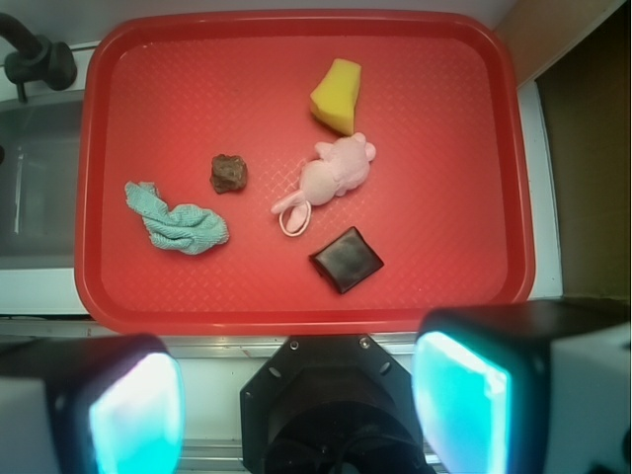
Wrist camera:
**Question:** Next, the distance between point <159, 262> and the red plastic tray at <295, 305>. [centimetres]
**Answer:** 12.9cm

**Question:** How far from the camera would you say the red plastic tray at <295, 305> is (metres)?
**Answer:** 0.287m

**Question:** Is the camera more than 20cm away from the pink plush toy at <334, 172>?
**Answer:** yes

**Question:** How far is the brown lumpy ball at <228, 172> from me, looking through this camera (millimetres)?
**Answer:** 268mm

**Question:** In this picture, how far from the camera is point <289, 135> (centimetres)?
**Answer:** 29.9cm

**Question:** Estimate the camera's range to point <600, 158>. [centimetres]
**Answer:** 24.8cm

